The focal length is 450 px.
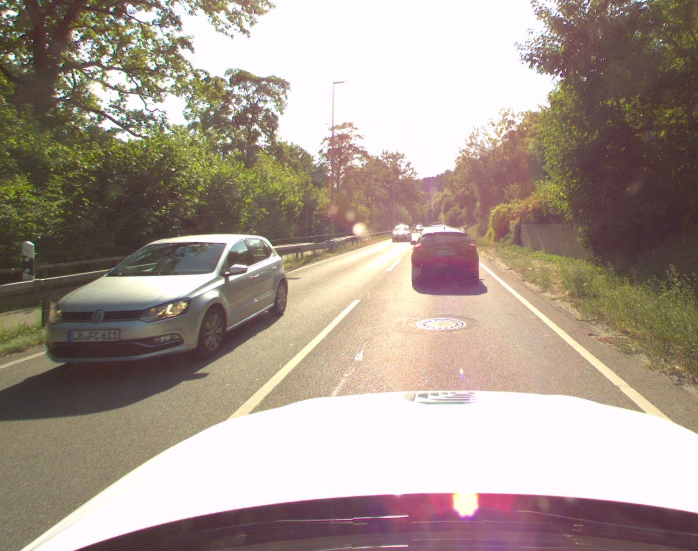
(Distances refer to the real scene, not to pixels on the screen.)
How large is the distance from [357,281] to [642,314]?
8.30 m

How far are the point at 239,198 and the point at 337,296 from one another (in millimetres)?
13271

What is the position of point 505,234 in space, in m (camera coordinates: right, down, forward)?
(10.75, -2.70, 29.11)

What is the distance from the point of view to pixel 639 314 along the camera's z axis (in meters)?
5.47

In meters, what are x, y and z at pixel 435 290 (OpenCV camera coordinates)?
(2.10, 0.34, 10.54)

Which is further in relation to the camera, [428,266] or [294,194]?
[294,194]

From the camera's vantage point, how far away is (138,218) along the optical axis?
1508cm

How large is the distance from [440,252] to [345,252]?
15793 millimetres

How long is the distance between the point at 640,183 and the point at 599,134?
2.07m

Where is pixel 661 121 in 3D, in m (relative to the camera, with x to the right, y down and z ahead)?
(8.09, -3.89, 9.98)

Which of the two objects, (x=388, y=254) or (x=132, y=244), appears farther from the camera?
(x=388, y=254)

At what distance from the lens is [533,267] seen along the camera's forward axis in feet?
45.9

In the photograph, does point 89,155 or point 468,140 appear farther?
point 468,140

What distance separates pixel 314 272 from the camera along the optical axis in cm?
1028

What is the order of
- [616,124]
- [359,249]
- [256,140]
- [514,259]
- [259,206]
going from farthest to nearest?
[256,140] > [359,249] > [259,206] > [514,259] > [616,124]

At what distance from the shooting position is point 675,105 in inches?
361

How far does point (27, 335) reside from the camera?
7.73 m

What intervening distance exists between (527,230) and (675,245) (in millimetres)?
14669

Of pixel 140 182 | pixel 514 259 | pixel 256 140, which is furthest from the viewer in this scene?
pixel 256 140

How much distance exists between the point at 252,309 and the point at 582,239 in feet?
30.8

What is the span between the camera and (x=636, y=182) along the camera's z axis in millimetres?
9787

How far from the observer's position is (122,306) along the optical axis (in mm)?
9631

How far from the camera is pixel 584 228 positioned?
11.5 m
